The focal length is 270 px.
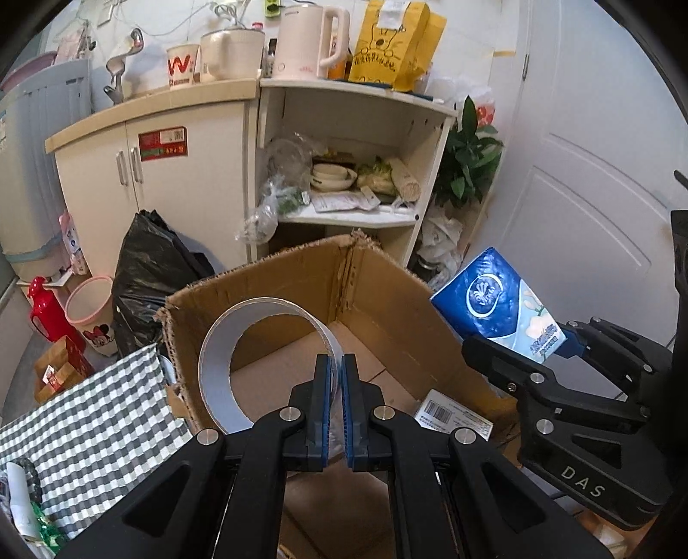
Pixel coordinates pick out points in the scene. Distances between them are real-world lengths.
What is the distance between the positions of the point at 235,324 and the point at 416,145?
842 millimetres

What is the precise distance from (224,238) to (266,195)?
16.8 cm

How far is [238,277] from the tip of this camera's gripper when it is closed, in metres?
0.142

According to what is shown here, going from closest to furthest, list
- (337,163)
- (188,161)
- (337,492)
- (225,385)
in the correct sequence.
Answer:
(225,385)
(337,492)
(188,161)
(337,163)

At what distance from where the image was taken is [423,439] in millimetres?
65

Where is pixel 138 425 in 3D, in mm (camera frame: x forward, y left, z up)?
(193, 200, -133)

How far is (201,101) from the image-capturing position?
1.338ft

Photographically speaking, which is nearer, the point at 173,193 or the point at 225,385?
the point at 225,385

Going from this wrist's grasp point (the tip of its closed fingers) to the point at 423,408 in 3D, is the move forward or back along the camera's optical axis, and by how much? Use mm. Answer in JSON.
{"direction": "forward", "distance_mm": 77}

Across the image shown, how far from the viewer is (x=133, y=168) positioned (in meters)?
0.489

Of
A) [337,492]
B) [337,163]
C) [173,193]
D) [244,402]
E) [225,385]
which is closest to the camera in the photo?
[225,385]

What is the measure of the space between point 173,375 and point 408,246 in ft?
2.488

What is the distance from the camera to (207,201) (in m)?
0.596

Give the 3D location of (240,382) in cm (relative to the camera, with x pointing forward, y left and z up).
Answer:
(29.8, 11.4, -10.6)

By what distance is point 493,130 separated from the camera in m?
0.598

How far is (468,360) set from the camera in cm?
12.4

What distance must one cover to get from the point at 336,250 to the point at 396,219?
507 mm

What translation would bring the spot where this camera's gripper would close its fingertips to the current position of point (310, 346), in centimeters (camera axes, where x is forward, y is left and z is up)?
(22.1, 3.1, -3.4)

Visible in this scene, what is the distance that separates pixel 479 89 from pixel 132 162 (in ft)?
3.472

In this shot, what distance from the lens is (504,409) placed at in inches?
8.09

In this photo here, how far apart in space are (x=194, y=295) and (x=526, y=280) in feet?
2.901

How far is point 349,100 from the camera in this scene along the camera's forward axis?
30.01 inches

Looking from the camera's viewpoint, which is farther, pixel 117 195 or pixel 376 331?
pixel 117 195

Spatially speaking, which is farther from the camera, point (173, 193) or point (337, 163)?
point (337, 163)

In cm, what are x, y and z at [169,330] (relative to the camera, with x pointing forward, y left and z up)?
(17.3, 12.5, -2.7)

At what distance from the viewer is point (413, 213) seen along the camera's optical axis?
75.6 cm

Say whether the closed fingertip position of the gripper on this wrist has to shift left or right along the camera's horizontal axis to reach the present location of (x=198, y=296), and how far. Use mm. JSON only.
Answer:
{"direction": "left", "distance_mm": 118}
